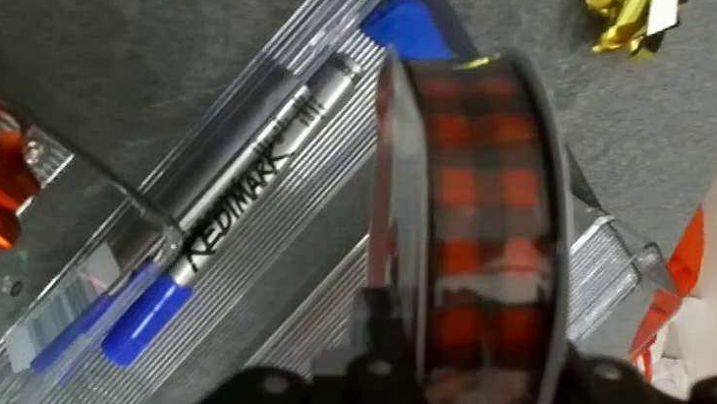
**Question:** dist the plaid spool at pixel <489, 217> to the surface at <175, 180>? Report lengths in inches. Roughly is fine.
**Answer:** Approx. 8 inches.

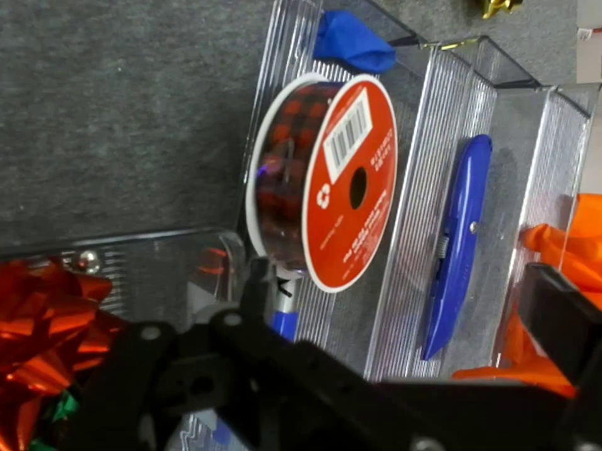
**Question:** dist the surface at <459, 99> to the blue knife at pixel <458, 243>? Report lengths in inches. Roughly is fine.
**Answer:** Approx. 4 inches.

